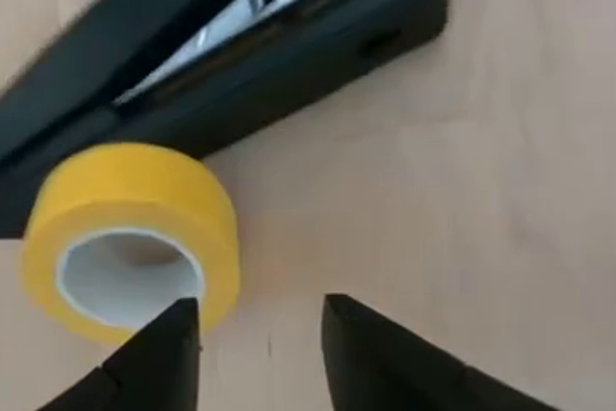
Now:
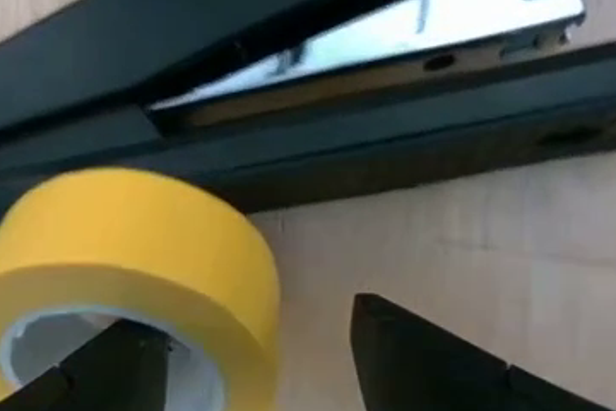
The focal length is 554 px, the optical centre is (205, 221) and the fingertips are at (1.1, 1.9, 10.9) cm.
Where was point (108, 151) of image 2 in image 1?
[92, 139]
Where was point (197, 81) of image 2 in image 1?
[138, 78]
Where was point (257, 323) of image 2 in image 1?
[218, 226]
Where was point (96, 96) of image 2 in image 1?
[74, 107]
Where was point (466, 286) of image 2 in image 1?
[363, 164]
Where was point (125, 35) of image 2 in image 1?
[84, 61]
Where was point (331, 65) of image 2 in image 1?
[219, 42]
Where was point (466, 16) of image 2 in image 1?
out of view
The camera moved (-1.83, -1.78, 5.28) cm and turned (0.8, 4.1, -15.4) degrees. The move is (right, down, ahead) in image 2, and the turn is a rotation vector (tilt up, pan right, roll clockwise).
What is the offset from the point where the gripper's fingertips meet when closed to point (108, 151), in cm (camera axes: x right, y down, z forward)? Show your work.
In image 1: (92, 139)
Lens distortion: small
Corrected for the turn = (92, 139) rotated by (-0.8, -4.1, 15.4) degrees = (76, 113)
Shift in y = 113 − 151 = -38 px
Pixels from centre = 113 − 221 = -108 px
Depth = (focal length × move down − pixels from centre × move ahead) ÷ shift = (554 × (-1.78) − (-108) × 5.28) ÷ (-38) = (-986.12 − (-570.24)) ÷ (-38) = -415.88 ÷ (-38) = 10.9 cm
Right of the camera = (x − centre x) × depth ÷ focal length = (108 − 205) × 10.9 ÷ 554 = -1.9 cm
Down from the camera = (y − centre y) × depth ÷ focal length = (151 − 221) × 10.9 ÷ 554 = -1.4 cm
Offset = (right, down, depth) − fingertips = (-1.9, -1.4, 10.9) − (1.1, 1.9, 10.9) = (-3.0, -3.3, 0.0) cm
If I closed now, would that point be between the fingertips? no
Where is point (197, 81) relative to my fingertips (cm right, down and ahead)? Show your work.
In image 1: (138, 78)
Lens distortion: small
Corrected for the turn = (138, 78) rotated by (-0.8, -4.1, 15.4) degrees = (138, 67)
Shift in x = 138 − 197 = -59 px
Pixels from centre = 138 − 205 = -67 px
Depth = (focal length × move right − pixels from centre × move ahead) ÷ shift = (554 × (-1.83) − (-67) × 5.28) ÷ (-59) = (-1013.82 − (-353.76)) ÷ (-59) = -660.06 ÷ (-59) = 11.2 cm
Right of the camera = (x − centre x) × depth ÷ focal length = (197 − 205) × 11.2 ÷ 554 = -0.2 cm
Down from the camera = (y − centre y) × depth ÷ focal length = (81 − 221) × 11.2 ÷ 554 = -2.8 cm
Offset = (right, down, depth) − fingertips = (-0.2, -2.8, 11.2) − (1.1, 1.9, 10.9) = (-1.3, -4.7, 0.3) cm
If I closed now, would that point be between the fingertips? no
